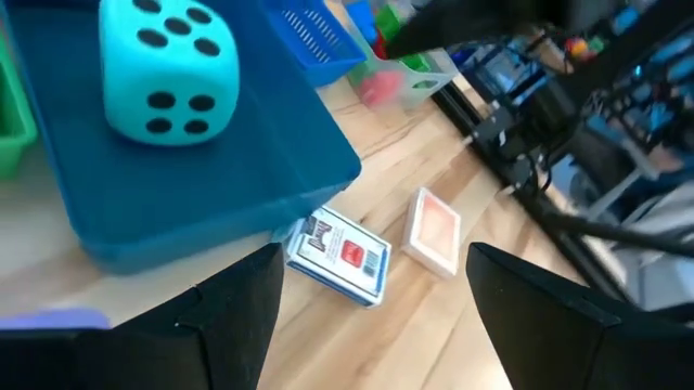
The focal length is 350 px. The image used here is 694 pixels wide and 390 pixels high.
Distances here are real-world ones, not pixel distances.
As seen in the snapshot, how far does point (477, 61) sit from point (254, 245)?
309.4 centimetres

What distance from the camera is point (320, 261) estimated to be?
289mm

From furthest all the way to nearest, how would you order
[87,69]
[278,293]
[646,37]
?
[646,37] → [87,69] → [278,293]

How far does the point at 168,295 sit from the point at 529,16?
26.8 centimetres

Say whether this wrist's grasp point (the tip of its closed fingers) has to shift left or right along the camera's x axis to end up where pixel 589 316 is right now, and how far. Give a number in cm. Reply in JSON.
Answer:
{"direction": "right", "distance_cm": 3.2}

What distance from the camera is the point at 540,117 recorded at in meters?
0.526

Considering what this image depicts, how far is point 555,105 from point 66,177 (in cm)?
56.2

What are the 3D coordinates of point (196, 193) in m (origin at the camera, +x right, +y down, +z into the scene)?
(-0.122, -0.004, 0.280)

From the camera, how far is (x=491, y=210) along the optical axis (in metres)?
0.531

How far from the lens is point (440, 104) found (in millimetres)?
610

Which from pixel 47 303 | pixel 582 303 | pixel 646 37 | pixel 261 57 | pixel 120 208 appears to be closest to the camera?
pixel 582 303

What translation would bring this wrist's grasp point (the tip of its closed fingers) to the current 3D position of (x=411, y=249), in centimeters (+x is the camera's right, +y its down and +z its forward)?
(5.6, 3.5, 26.2)

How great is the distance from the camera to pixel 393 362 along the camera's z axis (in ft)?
0.991

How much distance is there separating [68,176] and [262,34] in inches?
8.68

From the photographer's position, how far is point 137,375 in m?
0.042

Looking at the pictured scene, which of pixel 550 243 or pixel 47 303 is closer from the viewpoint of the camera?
pixel 47 303

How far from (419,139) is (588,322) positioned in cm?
47.2

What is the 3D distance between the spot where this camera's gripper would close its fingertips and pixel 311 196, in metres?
0.149

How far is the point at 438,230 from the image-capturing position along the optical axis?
402 millimetres

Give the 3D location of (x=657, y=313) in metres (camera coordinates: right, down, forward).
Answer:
(0.483, 0.181, 0.543)

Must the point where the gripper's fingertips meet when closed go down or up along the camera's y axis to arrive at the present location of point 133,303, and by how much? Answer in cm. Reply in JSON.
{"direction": "down", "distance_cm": 4.7}

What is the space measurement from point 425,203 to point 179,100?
28.1cm

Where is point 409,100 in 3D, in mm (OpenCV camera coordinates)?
(87, -142, 507)

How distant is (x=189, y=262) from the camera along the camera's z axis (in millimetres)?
250

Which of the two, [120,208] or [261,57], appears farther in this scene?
[261,57]

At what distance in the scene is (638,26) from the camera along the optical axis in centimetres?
41.0

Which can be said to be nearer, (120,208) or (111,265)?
(111,265)
